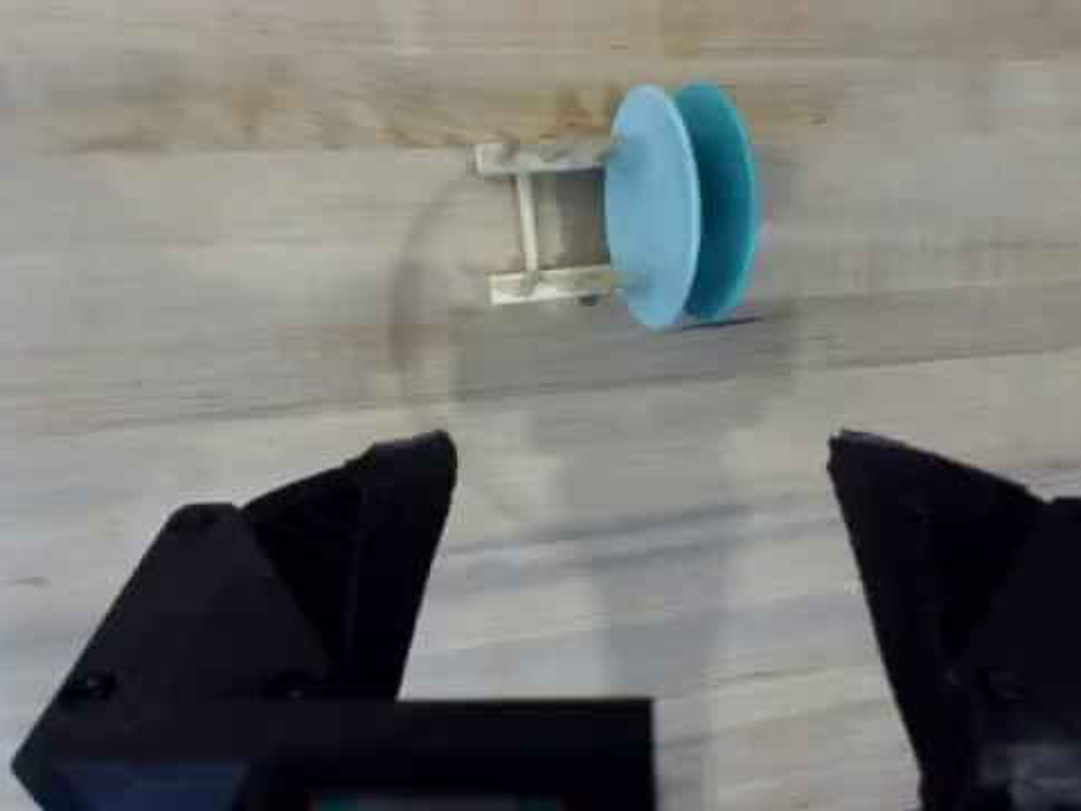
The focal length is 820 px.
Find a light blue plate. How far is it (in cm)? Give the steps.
Location: (651, 172)
Edge pixels: (653, 86), (653, 327)
Span in the image = 327 - 86 = 241 px
Physical span: about 11.1 cm
Depth = focal length * physical span / span in the image = 820 * 11.1 / 241 = 37.8 cm
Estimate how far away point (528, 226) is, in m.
0.442
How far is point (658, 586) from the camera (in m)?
0.498
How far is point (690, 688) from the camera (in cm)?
51.3
